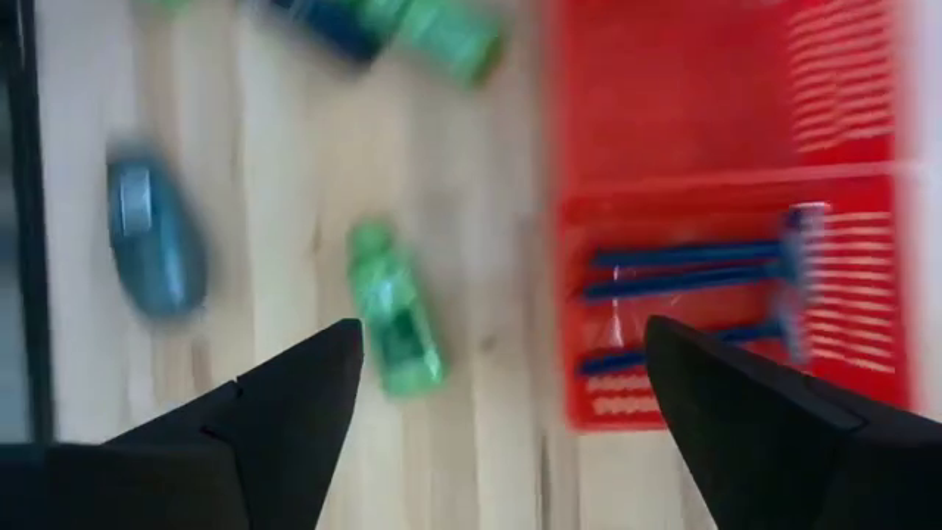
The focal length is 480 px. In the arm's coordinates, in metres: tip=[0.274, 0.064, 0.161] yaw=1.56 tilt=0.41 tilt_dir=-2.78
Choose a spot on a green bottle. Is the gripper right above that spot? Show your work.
Green bottle: pixel (384, 284)
Spot straight below the gripper: (533, 304)
Offset right in the image ≈ -0.078 m
Offset up in the image ≈ 0.012 m
Image right, in the arm's axes = (cos(yaw), sin(yaw)) = (cos(1.56), sin(1.56)) = (0.011, 1.000)
Image up, in the arm's axes = (-sin(yaw), cos(yaw)) = (-1.000, 0.011)
Move = offset right × image right + offset up × image up = -0.078 × (0.011, 1.000) + 0.012 × (-1.000, 0.011) = (-0.013, -0.078) m
Goal = tip + move = (0.274, 0.064) + (-0.013, -0.078) = (0.261, -0.014) m
Distance to move = √((-0.013)² + (-0.078)²) = 0.079 m
Lined up (within 0.02 m)? 0.079 ≥ 0.02, so no
